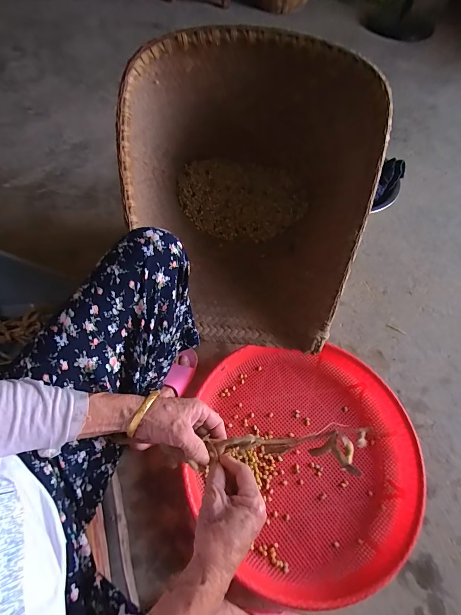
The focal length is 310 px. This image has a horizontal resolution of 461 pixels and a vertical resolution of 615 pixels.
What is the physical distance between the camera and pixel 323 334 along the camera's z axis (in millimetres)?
544

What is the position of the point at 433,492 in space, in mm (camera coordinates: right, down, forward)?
(412, 375, 629)

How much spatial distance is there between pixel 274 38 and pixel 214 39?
94 millimetres

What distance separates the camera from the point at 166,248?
39.3 cm

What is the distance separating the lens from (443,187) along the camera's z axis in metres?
1.080

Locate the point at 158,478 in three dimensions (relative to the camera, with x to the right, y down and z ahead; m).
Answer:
(-0.142, 0.337, 0.613)

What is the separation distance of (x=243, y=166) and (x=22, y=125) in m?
0.881

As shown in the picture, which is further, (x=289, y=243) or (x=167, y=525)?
(x=289, y=243)

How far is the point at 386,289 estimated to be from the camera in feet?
2.852

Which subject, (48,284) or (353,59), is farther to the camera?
(48,284)

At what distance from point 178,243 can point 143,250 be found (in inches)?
1.93

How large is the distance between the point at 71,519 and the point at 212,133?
2.287ft

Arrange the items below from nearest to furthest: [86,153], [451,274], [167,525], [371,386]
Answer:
1. [167,525]
2. [371,386]
3. [451,274]
4. [86,153]

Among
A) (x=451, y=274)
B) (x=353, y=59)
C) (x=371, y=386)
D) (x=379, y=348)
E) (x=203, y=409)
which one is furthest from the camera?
(x=451, y=274)

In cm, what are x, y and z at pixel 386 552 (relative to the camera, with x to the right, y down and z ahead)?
(27.7, 43.4, 55.0)

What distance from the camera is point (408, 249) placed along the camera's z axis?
3.029ft

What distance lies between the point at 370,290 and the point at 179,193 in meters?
0.567

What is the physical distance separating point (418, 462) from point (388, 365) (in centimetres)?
22.0

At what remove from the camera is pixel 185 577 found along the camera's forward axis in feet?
0.963

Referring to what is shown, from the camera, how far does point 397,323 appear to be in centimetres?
81.4

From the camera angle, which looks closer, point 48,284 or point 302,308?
point 302,308

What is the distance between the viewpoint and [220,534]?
11.91 inches

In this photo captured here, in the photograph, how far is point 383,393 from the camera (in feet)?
2.227
